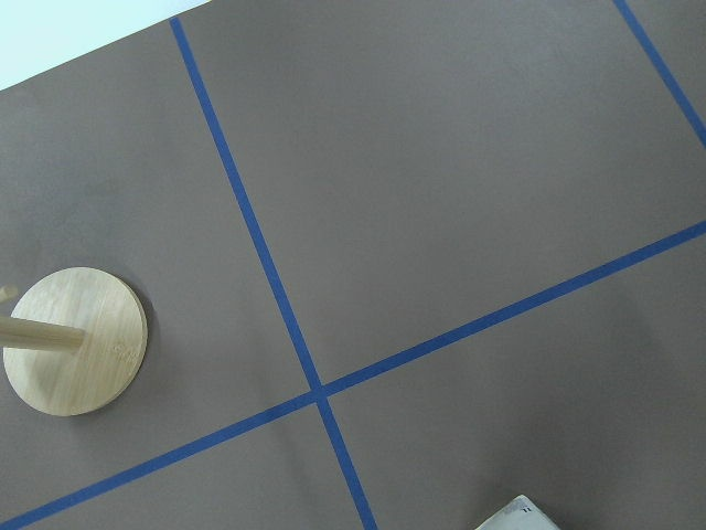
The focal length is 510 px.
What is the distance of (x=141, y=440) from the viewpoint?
43.3 centimetres

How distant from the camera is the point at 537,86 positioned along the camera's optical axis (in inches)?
18.52

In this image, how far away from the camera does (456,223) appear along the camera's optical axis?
451mm

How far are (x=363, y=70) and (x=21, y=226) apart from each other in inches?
13.93

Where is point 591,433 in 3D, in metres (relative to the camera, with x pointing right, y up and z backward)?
(0.190, -0.132, -0.409)

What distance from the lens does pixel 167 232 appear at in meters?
0.47

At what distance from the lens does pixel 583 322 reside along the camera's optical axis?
0.43m

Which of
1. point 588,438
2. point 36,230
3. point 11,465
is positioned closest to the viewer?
point 588,438

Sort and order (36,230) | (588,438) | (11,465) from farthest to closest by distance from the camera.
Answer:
(36,230) > (11,465) > (588,438)

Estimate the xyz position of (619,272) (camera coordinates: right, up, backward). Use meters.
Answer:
(0.224, -0.003, -0.433)

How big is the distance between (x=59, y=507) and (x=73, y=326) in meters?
0.15

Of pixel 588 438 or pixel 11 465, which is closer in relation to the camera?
pixel 588 438

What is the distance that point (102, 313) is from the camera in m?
0.45

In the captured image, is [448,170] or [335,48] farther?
[335,48]

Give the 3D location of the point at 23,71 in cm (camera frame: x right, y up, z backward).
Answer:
(-33.2, 19.8, -51.4)

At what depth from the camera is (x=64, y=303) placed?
449 millimetres

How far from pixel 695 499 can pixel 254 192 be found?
44.0 centimetres

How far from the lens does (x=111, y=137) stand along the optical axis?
49.2cm

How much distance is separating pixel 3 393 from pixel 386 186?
38.5 cm

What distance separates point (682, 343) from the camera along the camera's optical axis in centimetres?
41.8

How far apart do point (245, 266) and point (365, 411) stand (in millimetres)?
163

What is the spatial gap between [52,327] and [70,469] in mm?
126

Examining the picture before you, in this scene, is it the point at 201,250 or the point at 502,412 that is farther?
the point at 201,250
